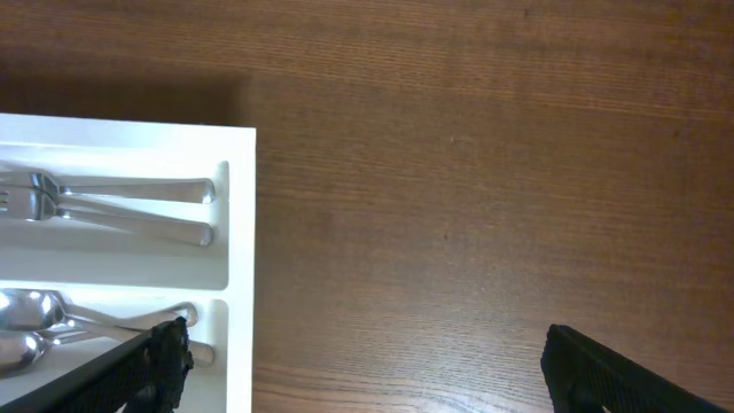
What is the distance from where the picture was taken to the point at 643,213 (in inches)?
12.07

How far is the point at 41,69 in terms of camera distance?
300 millimetres

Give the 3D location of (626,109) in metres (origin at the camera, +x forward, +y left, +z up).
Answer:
(0.299, -0.214, 0.078)

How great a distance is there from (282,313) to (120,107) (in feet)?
0.71

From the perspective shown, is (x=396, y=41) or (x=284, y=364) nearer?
(x=396, y=41)

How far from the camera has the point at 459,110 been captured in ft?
0.99

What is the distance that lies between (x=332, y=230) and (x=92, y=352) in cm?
22.9

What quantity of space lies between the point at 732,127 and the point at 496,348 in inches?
10.36

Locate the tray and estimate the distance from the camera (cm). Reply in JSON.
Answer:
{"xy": [239, 230], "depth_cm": 26.1}

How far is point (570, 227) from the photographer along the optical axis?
0.31m

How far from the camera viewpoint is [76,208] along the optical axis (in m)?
0.30

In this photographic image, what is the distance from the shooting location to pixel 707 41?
0.29m

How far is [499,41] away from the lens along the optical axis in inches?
11.65

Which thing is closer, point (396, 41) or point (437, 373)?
point (396, 41)

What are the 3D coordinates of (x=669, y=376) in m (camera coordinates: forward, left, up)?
(0.318, -0.264, -0.148)

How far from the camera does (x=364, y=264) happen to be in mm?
312

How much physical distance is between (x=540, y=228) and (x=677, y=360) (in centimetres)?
16.7
